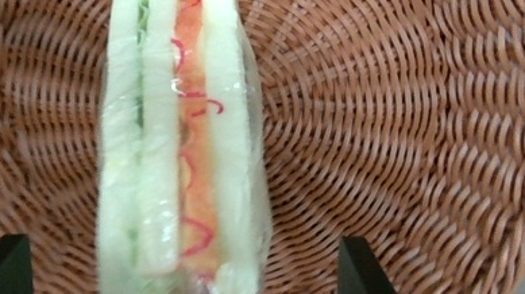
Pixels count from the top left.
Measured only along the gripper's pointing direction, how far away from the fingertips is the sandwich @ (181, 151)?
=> About 0.7 cm, forward only.
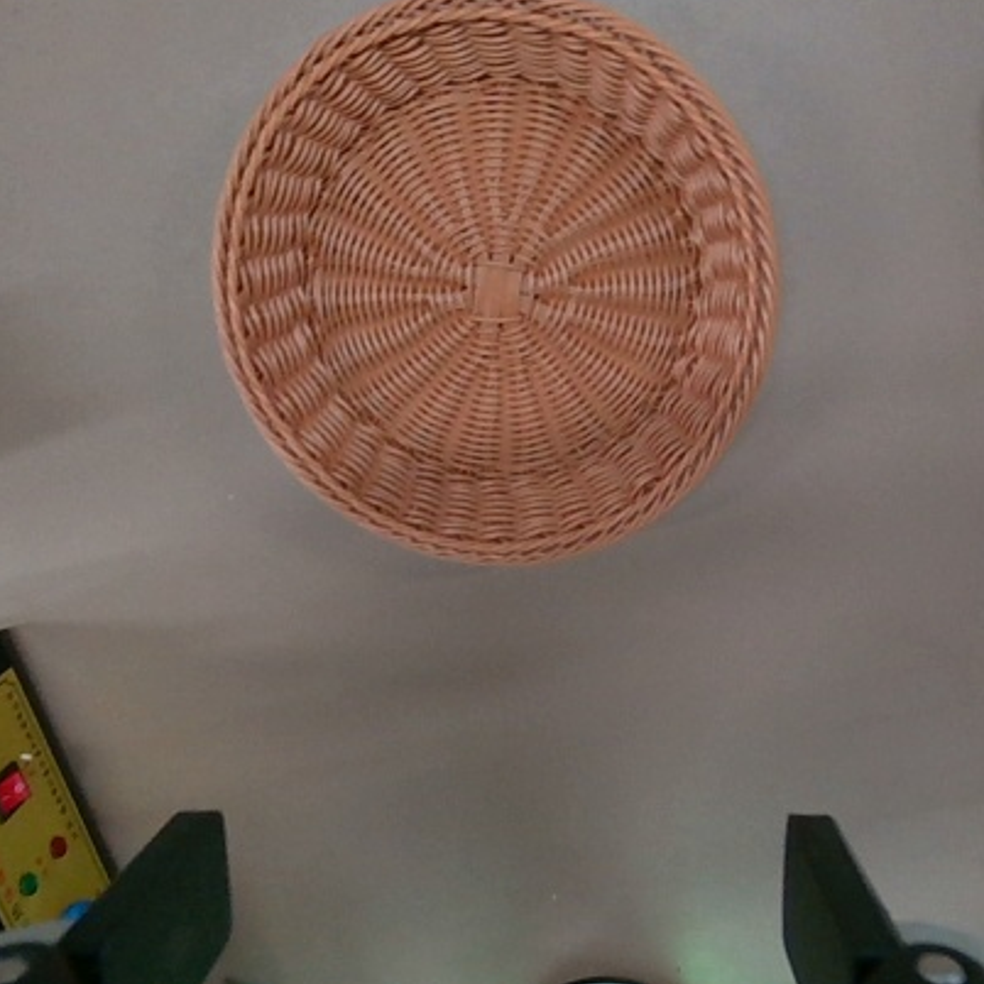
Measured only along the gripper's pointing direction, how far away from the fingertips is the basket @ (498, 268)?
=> About 39.2 cm, forward only.
